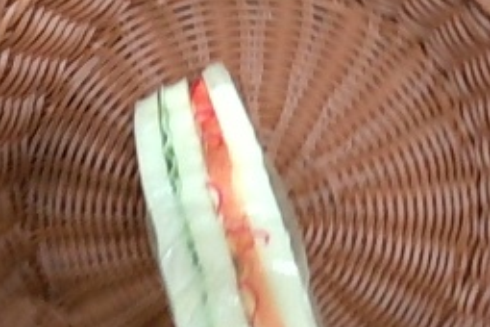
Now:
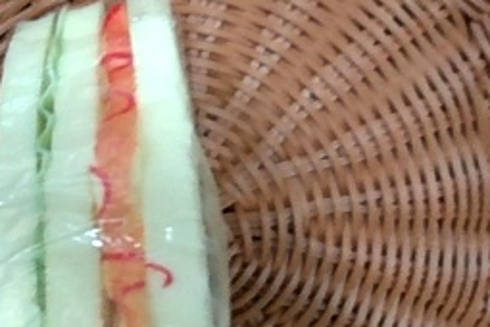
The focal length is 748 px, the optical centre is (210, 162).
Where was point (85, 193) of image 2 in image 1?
[207, 199]
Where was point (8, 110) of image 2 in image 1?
[145, 159]
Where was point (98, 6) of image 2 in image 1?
[184, 83]
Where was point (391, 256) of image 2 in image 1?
[400, 206]
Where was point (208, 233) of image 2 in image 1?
[283, 210]
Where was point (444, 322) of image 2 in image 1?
[446, 243]
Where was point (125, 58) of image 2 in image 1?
[209, 113]
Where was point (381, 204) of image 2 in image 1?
[387, 173]
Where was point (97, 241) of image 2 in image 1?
[221, 225]
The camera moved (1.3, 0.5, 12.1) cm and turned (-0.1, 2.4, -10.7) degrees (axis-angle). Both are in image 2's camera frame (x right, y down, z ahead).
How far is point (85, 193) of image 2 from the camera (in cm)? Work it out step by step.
Same point in image 1: (207, 199)
Lens distortion: small
With the camera's turn undone = (207, 199) rotated by (0.1, -2.4, 10.7) degrees = (169, 194)
Disparity in x = 169 - 85 = 84 px
Pixels from centre = 169 - 210 = -41 px
Depth = (focal length · move right - pixels from centre · move ahead) / disparity = (748 · 1.3 - (-41) · 12.1) / 84 = (972.4 - (-496.1)) / 84 = 1468.5 / 84 = 17.5 cm
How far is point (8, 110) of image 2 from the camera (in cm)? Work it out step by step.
Same point in image 1: (145, 159)
Lens distortion: small
With the camera's turn undone = (145, 159) rotated by (0.1, -2.4, 10.7) degrees = (115, 143)
Disparity in x = 115 - 8 = 107 px
Pixels from centre = 115 - 210 = -95 px
Depth = (focal length · move right - pixels from centre · move ahead) / disparity = (748 · 1.3 - (-95) · 12.1) / 107 = (972.4 - (-1149.5)) / 107 = 2121.9 / 107 = 19.8 cm
